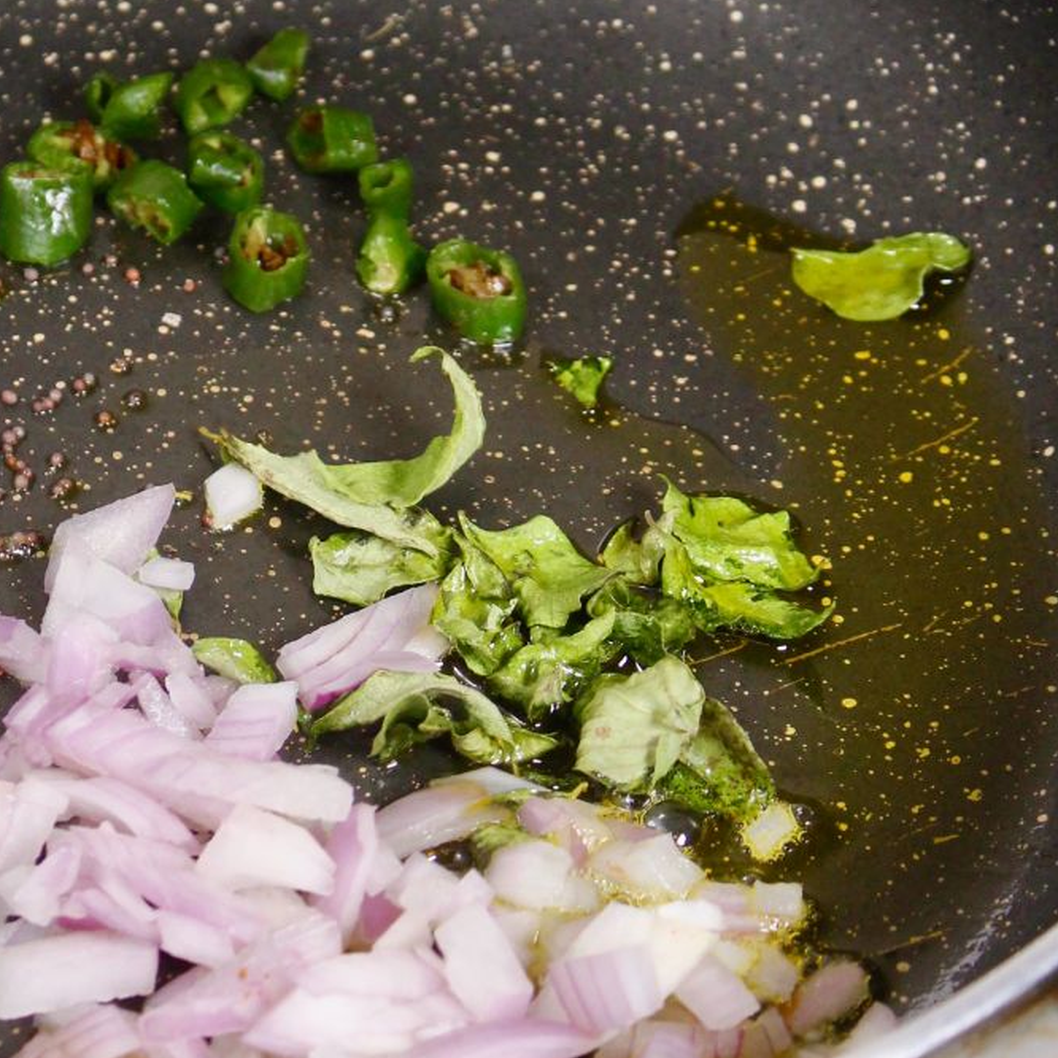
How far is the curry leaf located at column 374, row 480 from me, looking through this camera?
0.448 m from the camera.
